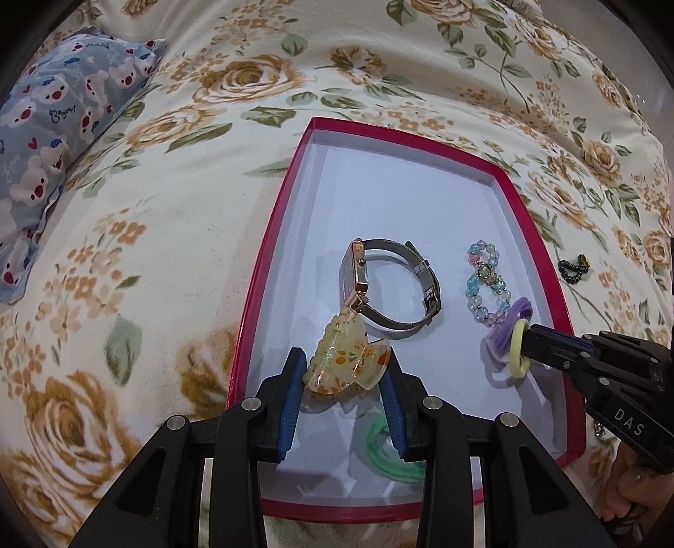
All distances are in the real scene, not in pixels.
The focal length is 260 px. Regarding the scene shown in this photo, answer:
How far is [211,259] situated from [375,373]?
133mm

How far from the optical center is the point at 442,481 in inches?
1.81

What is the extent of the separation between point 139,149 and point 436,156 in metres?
0.387

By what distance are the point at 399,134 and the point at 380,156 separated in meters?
0.030

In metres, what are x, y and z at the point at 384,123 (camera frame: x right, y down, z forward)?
(0.060, -0.229, 0.305)

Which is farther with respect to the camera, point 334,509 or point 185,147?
point 185,147

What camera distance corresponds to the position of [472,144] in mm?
306

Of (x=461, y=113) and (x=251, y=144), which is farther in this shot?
(x=461, y=113)

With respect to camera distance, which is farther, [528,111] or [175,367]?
[528,111]

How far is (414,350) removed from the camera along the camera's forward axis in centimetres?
14.1

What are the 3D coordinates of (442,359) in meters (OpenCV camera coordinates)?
(0.059, 0.041, 0.140)

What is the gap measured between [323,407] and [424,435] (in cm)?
6.3

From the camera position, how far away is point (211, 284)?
15.5 cm

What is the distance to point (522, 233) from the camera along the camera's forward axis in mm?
198

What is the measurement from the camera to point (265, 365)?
12.4 centimetres

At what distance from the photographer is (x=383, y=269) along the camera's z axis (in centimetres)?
16.4

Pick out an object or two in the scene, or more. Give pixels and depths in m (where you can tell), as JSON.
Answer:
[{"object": "shallow red box", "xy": [270, 240], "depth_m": 0.139}, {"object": "rose-print blanket", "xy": [169, 236], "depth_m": 0.174}, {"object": "small bear-print pillow", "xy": [63, 122]}, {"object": "translucent floral hair clip", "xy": [346, 363], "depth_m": 0.108}]

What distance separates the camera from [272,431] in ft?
0.230
